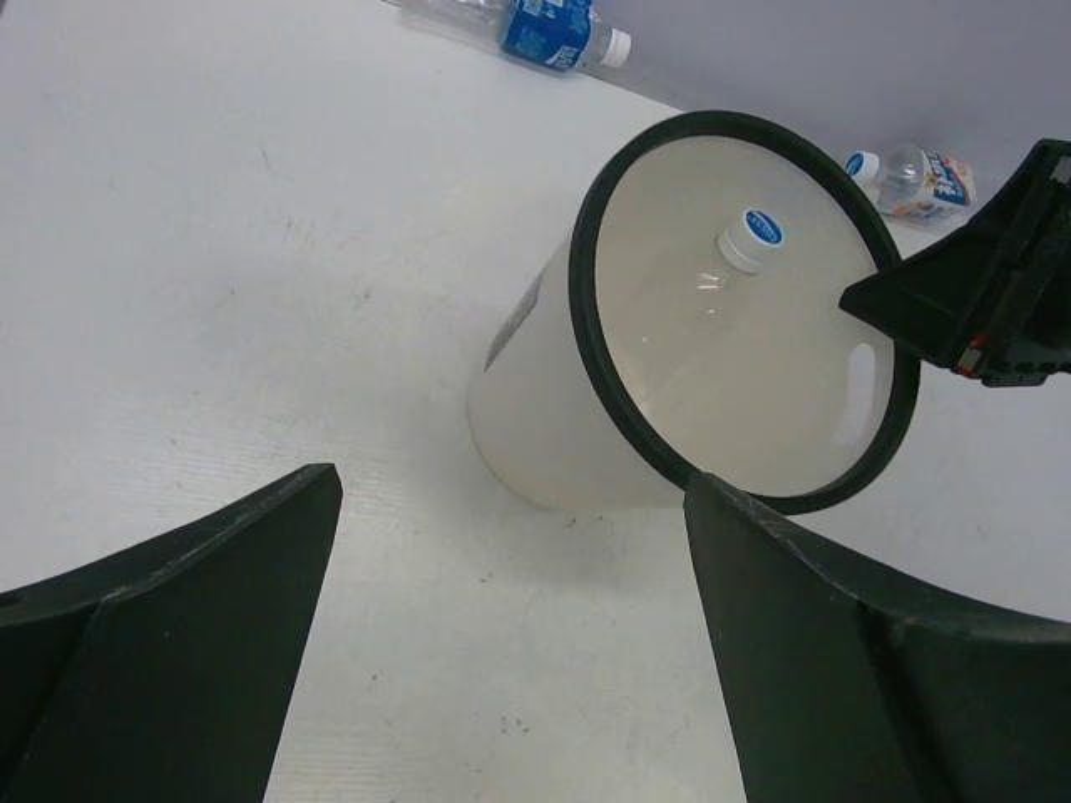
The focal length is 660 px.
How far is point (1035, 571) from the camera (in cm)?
66.9
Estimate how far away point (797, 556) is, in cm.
9.4
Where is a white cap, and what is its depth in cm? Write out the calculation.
Position in the image: (753, 235)
Endpoints: (732, 222), (769, 259)
Apparent size = √((769 − 732)² + (259 − 222)²) = 52 px
Real size ≈ 2.6 cm
Distance = focal length × real size / apparent size = 660 × 2.6 / 52 = 33.0 cm
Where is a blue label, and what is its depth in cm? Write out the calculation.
Position in the image: (548, 32)
Endpoints: (504, 35), (589, 35)
Apparent size = 589 − 504 = 85 px
Real size ≈ 7.6 cm
Distance = focal length × real size / apparent size = 660 × 7.6 / 85 = 59.0 cm
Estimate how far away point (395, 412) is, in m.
0.488
